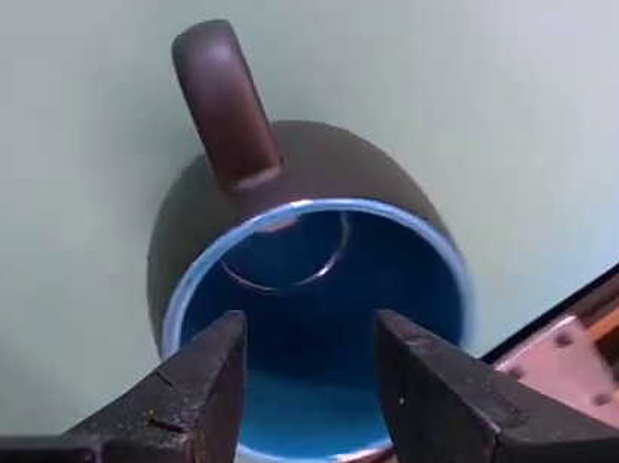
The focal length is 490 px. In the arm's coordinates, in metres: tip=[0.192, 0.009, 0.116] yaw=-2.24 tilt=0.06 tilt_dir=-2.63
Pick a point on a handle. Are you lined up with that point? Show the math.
Handle: pixel (212, 69)
Going straight down, the gripper lands at: (283, 193)
Offset right in the image ≈ -0.024 m
Offset up in the image ≈ 0.056 m
Image right, in the arm's axes = (cos(yaw), sin(yaw)) = (cos(-2.24), sin(-2.24)) = (-0.620, -0.784)
Image up, in the arm's axes = (-sin(yaw), cos(yaw)) = (0.784, -0.620)
Move = offset right × image right + offset up × image up = -0.024 × (-0.620, -0.784) + 0.056 × (0.784, -0.620) = (0.059, -0.016) m
New position = tip + move = (0.192, 0.009) + (0.059, -0.016) = (0.251, -0.007) m
Distance to move = √(0.059² + (-0.016)²) = 0.061 m
Lined up (within 0.02 m)? 0.061 ≥ 0.02, so no
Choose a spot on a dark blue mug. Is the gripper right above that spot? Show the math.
Dark blue mug: pixel (302, 238)
Going straight down, the gripper lands at: (283, 193)
Offset right in the image ≈ 0.009 m
Offset up in the image ≈ -0.021 m
Image right, in the arm's axes = (cos(yaw), sin(yaw)) = (cos(-2.24), sin(-2.24)) = (-0.620, -0.784)
Image up, in the arm's axes = (-sin(yaw), cos(yaw)) = (0.784, -0.620)
Move = offset right × image right + offset up × image up = 0.009 × (-0.620, -0.784) + (-0.021) × (0.784, -0.620) = (-0.022, 0.006) m
New position = tip + move = (0.192, 0.009) + (-0.022, 0.006) = (0.170, 0.015) m
Distance to move = √((-0.022)² + 0.006²) = 0.023 m
Lined up (within 0.02 m)? 0.023 ≥ 0.02, so no
